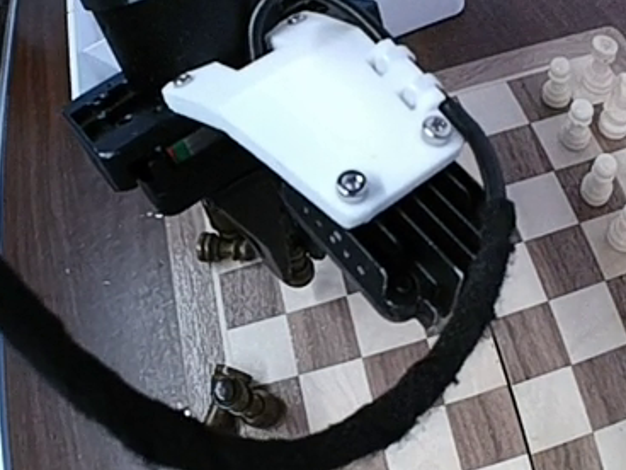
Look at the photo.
Prompt: Checking: how far is the spot at pixel column 354, row 189 from my camera right now? (Unit: millimetres) Roughly is fine.
Response: 122 mm

Prompt: Is the spot at pixel column 480, row 302 further away from the camera than the spot at pixel column 460, row 411? Reply YES or NO.
Response: NO

Prompt: From the camera's point of view, which is nearer: the spot at pixel column 7, row 184 or the spot at pixel column 577, row 232?
Response: the spot at pixel column 577, row 232

Prompt: What's the camera depth reading for the spot at pixel column 80, row 297? (Unit: millimetres) Roughly is fine.
Response: 330 mm

Prompt: Find the depth of the spot at pixel column 375, row 150. (Unit: millimetres) Roughly is fine.
Response: 130 mm

Prompt: Can you measure the spot at pixel column 80, row 297 to the spot at pixel column 460, row 411? (Unit: millimetres) Roughly is fine.
Response: 229 mm

